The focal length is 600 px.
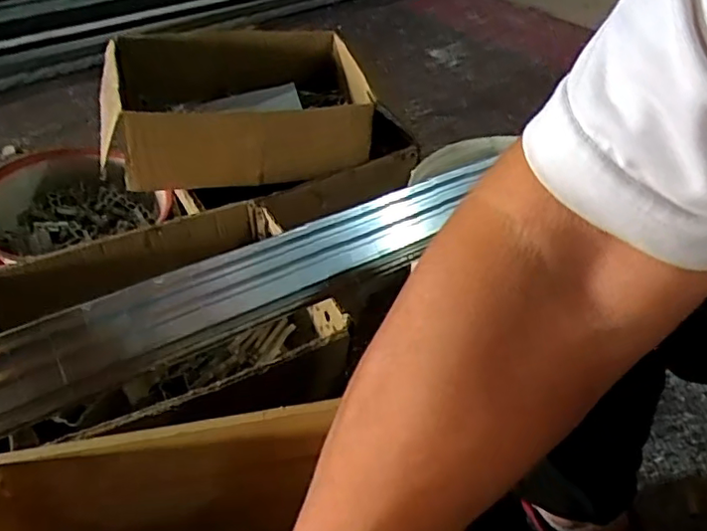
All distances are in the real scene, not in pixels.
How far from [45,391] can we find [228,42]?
2.542 feet

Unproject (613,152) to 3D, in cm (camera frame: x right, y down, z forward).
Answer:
(8.3, -3.6, 19.0)

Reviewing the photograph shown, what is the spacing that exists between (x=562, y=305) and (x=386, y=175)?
80.2cm

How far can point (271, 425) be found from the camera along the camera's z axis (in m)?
0.364

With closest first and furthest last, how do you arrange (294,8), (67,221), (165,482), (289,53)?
1. (165,482)
2. (67,221)
3. (289,53)
4. (294,8)

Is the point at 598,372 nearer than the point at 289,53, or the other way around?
the point at 598,372

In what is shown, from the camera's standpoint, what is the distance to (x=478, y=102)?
1537 millimetres

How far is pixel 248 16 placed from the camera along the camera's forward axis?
2.105 meters

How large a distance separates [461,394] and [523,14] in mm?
2197

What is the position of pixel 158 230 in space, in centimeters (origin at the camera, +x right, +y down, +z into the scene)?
(-25.9, -4.7, 79.3)

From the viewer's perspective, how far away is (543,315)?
21.8 cm

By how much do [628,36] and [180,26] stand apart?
211.0 cm

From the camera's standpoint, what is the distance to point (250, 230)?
2.834 feet

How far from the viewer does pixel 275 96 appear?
1056 millimetres

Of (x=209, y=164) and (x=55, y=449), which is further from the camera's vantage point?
(x=209, y=164)

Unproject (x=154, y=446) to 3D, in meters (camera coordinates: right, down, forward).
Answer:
(-0.117, 0.107, 0.352)

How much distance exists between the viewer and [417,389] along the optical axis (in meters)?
0.227

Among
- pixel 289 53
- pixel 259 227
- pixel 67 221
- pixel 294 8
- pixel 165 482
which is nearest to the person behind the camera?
pixel 165 482

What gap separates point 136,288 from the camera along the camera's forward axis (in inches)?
18.02

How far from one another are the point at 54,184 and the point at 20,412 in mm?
700

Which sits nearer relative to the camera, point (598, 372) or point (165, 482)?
point (598, 372)

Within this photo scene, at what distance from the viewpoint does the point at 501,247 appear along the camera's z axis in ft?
0.711

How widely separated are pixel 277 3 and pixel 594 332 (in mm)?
2180
